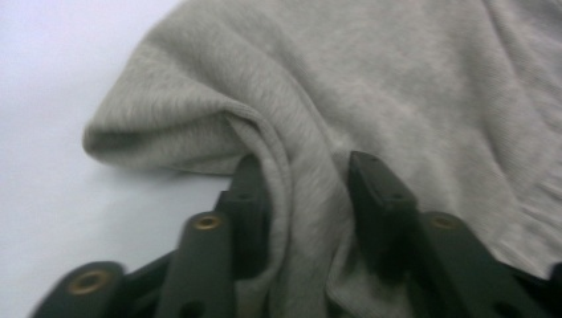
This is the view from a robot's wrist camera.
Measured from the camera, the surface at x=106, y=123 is 3 in away.
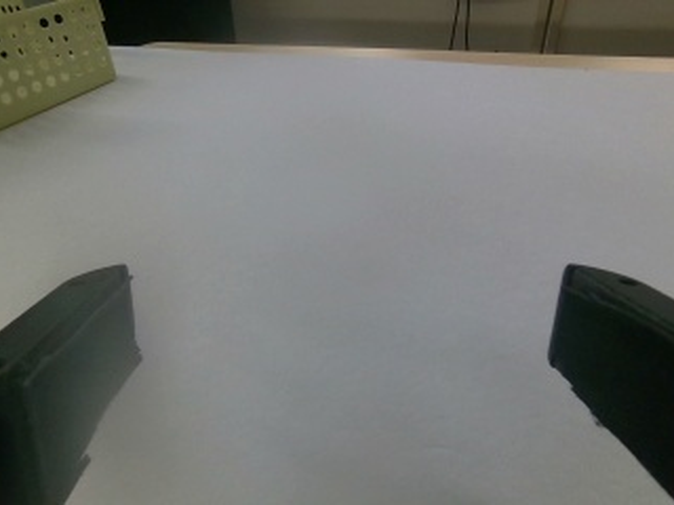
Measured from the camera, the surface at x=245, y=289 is 8 in away.
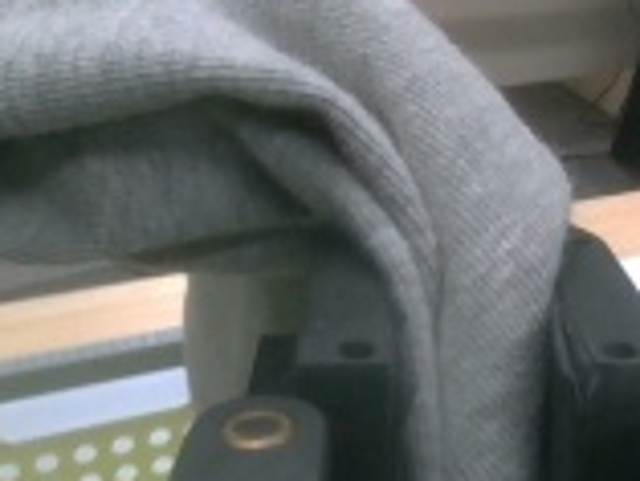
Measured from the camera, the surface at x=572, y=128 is 86 in away.
